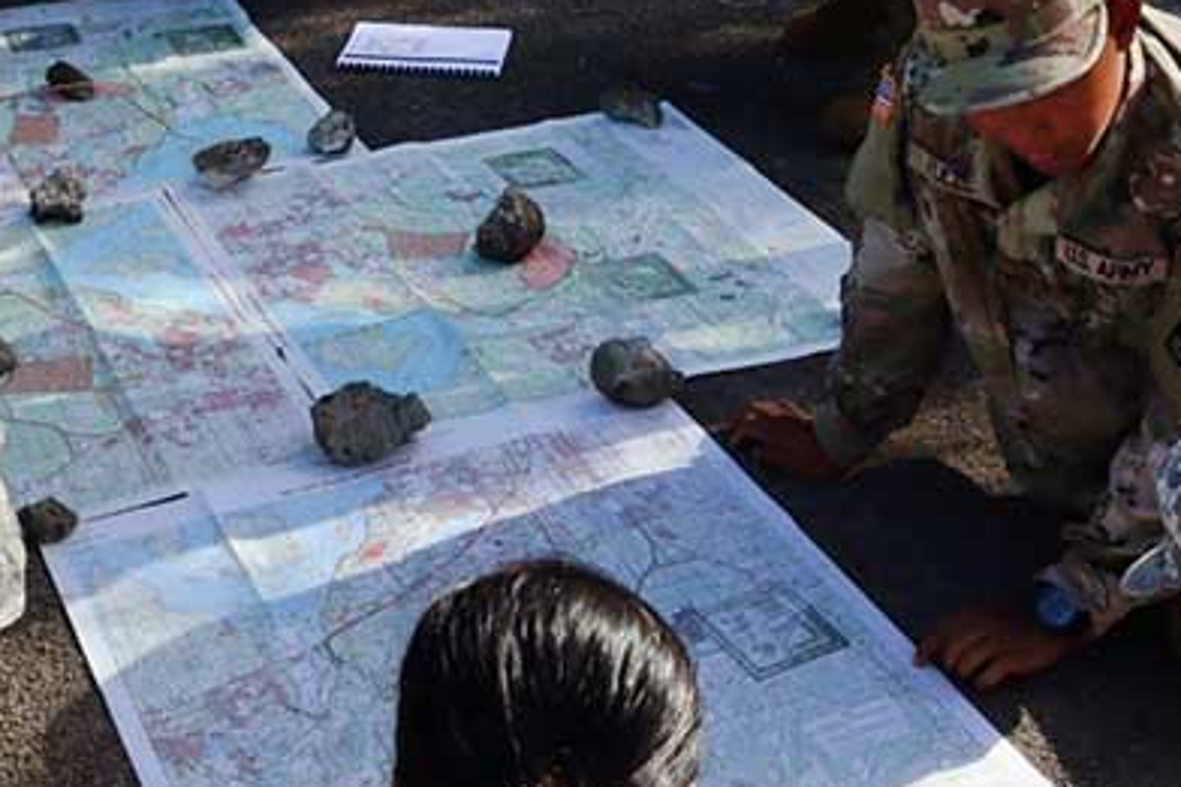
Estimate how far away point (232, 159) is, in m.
4.55
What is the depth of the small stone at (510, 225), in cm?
421.9
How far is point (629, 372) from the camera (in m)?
3.73
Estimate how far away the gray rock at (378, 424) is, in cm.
359.8
